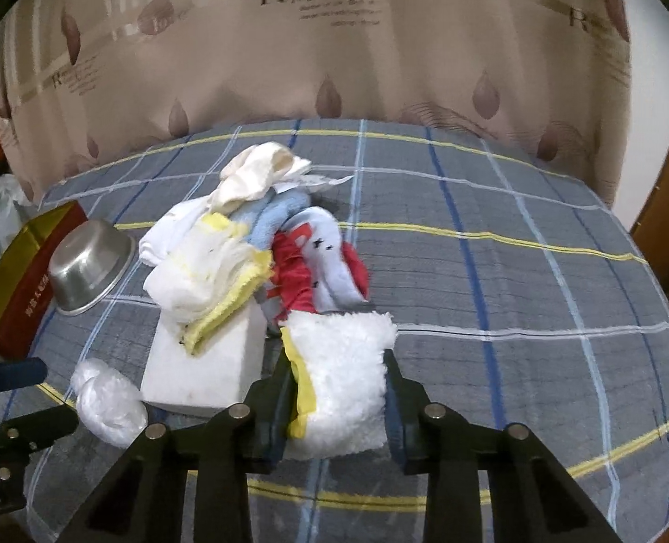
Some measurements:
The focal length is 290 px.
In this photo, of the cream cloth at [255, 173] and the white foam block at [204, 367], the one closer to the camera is the white foam block.
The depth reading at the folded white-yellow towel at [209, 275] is 142 millimetres.
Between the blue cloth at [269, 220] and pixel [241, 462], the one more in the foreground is pixel [241, 462].
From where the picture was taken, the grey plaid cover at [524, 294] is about 203 millimetres away.
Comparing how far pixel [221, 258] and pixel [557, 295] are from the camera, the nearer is pixel [221, 258].
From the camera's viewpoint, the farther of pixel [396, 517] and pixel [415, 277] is pixel [415, 277].
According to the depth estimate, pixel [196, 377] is 132 millimetres from the camera.
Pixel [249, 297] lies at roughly 150 millimetres from the camera.
